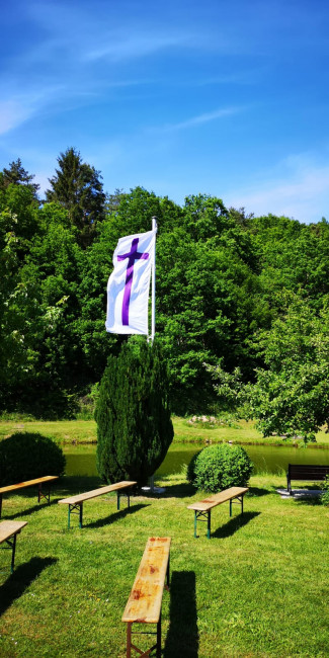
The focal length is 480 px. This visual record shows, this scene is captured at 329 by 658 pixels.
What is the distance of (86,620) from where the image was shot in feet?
17.5

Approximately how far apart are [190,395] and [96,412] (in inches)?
928

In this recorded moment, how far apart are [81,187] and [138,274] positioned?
4067cm

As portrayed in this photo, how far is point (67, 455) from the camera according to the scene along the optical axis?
21.5 metres

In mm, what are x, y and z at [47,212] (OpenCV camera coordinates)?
(-10760, -10714, 44281)

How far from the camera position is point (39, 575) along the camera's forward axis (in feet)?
21.5

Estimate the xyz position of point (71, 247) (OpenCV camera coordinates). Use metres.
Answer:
(-7.54, -6.60, 39.12)

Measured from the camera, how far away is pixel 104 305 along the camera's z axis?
3788cm

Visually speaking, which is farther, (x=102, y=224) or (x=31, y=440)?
(x=102, y=224)

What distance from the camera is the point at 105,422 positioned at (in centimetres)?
1212

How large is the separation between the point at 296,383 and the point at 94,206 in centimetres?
4415

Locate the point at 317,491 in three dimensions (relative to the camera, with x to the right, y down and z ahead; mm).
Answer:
(4189, 4452, 13242)

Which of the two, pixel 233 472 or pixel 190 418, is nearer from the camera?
pixel 233 472

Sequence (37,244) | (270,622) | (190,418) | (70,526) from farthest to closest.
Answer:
(37,244), (190,418), (70,526), (270,622)

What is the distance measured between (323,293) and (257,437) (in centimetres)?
2101

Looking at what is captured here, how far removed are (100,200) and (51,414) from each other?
29013 mm

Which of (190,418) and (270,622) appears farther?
(190,418)

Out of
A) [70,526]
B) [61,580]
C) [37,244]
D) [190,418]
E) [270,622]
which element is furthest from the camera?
[37,244]

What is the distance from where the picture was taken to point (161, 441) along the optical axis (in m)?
12.2

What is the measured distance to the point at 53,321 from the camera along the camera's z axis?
50.1ft

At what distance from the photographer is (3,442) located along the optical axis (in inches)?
530

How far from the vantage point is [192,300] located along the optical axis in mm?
35938

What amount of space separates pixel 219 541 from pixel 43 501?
4.96 meters
